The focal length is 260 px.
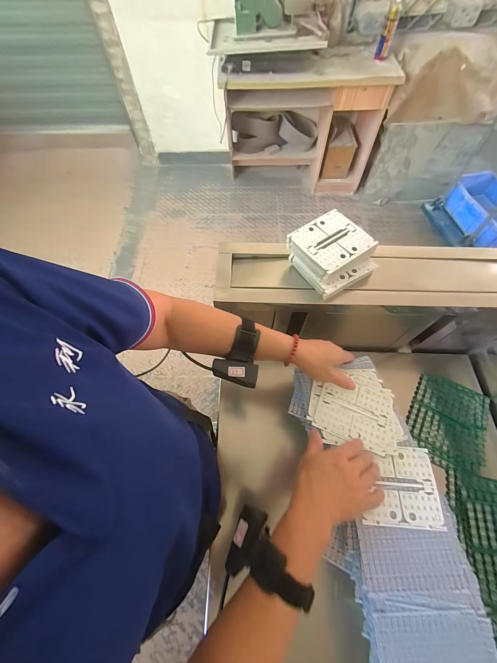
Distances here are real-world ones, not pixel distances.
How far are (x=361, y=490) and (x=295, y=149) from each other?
217.9cm

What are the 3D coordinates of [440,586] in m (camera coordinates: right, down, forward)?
(0.249, 0.330, 0.351)

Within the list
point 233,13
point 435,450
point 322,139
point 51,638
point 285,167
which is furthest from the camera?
point 285,167

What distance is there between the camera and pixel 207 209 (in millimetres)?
1983

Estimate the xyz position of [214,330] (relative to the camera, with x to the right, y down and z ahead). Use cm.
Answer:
(-4.9, -0.1, 38.9)

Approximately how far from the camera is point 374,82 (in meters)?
1.422

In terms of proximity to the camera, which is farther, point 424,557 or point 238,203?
point 238,203

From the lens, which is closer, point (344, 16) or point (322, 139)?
point (344, 16)

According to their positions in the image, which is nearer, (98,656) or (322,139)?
(98,656)

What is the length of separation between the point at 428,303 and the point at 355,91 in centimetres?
163.2

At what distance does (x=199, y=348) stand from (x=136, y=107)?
7.712 ft

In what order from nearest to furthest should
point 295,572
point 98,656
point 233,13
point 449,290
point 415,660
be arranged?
point 98,656 < point 295,572 < point 415,660 < point 449,290 < point 233,13

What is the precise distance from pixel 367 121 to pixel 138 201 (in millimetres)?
1702

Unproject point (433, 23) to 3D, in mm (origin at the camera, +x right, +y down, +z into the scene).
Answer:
(1044, -1737, 1463)

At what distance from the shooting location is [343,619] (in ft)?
1.669

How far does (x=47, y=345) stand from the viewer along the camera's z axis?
7.66 inches

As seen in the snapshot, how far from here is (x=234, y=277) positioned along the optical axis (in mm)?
540

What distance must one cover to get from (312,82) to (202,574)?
94.86 inches

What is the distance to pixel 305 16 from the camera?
1458 mm

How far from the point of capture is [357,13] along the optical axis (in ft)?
4.657

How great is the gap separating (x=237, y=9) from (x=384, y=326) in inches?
68.12

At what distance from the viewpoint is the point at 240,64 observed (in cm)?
134.7

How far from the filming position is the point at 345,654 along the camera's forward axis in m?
0.481
